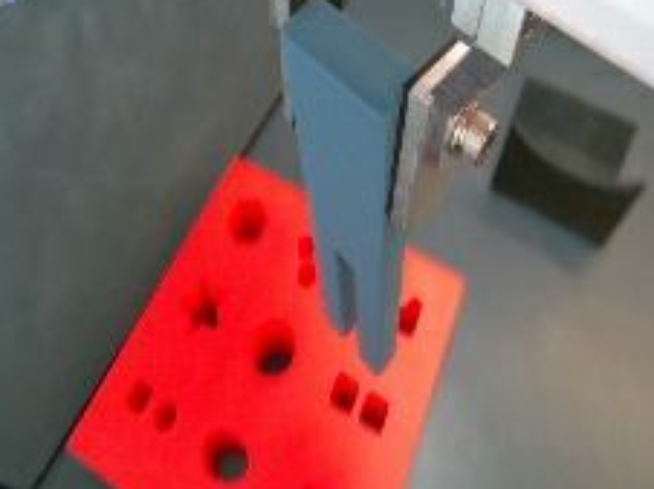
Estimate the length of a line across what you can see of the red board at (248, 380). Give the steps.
Real span ≈ 22.6 cm
Endpoints: (139, 322), (410, 466)
Span in pixels = √((410 − 139)² + (466 − 322)²) = 307 px
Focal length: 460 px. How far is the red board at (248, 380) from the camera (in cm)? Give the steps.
Depth = focal length × real span ÷ span in pixels = 460 × 22.6 ÷ 307 = 33.9 cm
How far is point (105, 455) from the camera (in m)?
0.324
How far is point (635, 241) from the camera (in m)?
0.448
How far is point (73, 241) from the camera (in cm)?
37.7
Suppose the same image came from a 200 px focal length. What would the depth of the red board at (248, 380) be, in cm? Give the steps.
Depth = focal length × real span ÷ span in pixels = 200 × 22.6 ÷ 307 = 14.7 cm
